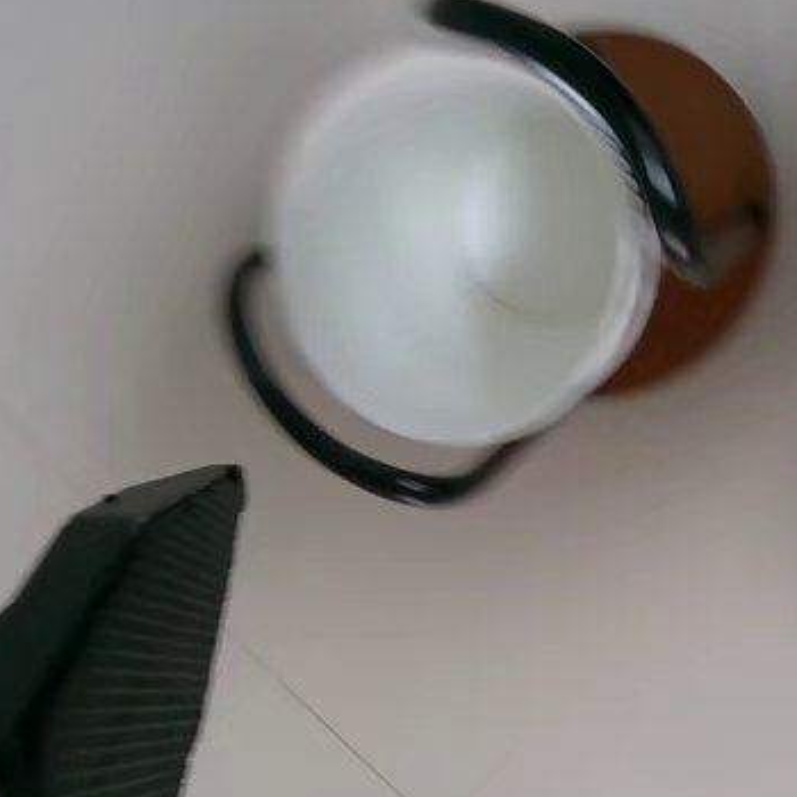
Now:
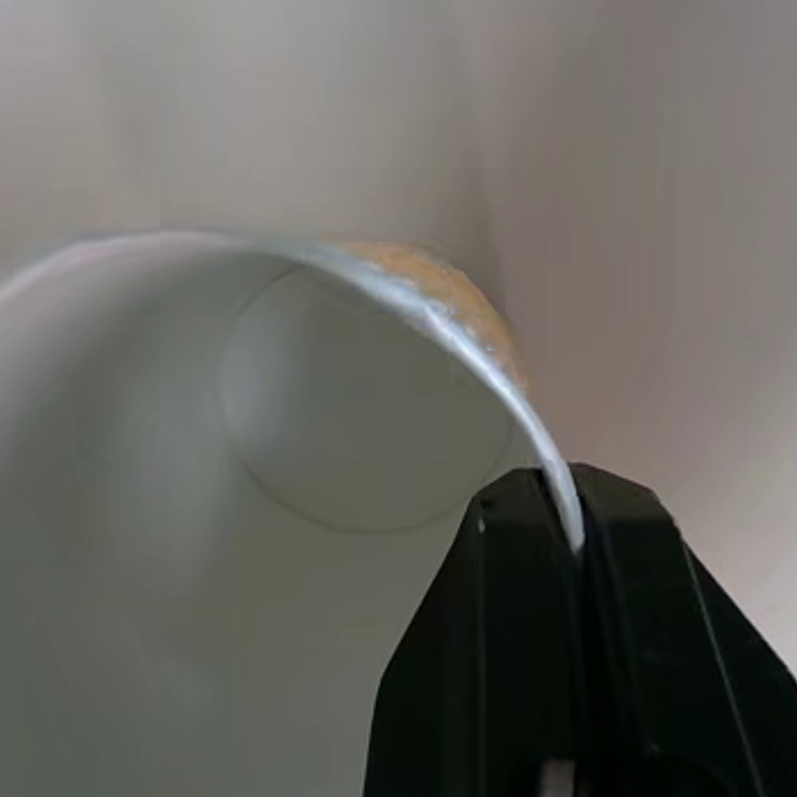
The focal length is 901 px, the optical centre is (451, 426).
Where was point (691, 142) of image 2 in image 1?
out of view
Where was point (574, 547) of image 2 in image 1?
on the gripper
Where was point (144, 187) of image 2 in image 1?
out of view
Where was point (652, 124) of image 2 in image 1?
out of view
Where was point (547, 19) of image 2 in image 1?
out of view
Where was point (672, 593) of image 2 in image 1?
on the gripper
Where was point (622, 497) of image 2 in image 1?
on the gripper
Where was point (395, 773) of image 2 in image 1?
on the gripper
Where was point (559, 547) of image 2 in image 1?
on the gripper
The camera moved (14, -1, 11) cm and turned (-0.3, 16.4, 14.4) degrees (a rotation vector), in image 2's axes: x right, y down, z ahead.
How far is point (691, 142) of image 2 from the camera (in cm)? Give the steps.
Match in image 1: out of view, so can't triangulate
Estimated depth ~ 15.3 cm
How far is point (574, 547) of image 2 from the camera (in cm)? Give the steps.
Match in image 1: it moves with the camera, so can't triangulate
Estimated depth ~ 7.5 cm
